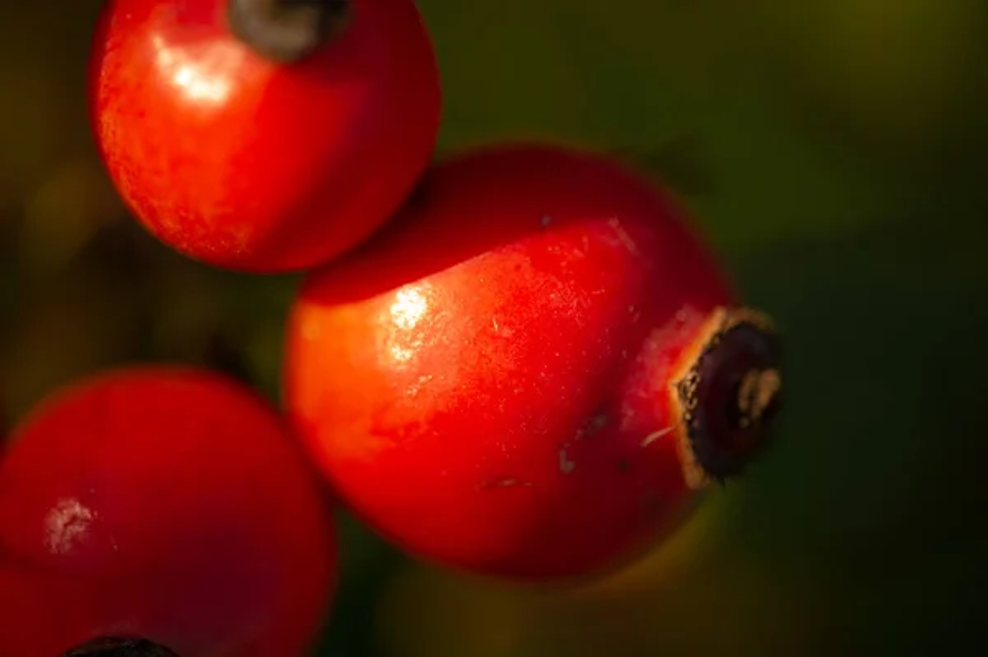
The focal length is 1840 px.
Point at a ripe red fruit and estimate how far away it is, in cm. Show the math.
Pixel: (527, 368)
Edge pixels: (285, 377), (774, 353)
Span in pixels = √((774 − 285)² + (377 − 353)²) = 490 px
Actual span ≈ 1.4 cm
Distance = focal length × actual span ÷ span in pixels = 1840 × 1.4 ÷ 490 = 5.3 cm
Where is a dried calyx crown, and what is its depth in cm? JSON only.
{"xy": [728, 394], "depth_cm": 5.3}
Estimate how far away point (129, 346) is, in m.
0.065
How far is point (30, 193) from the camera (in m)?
0.065
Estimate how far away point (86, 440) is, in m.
0.053
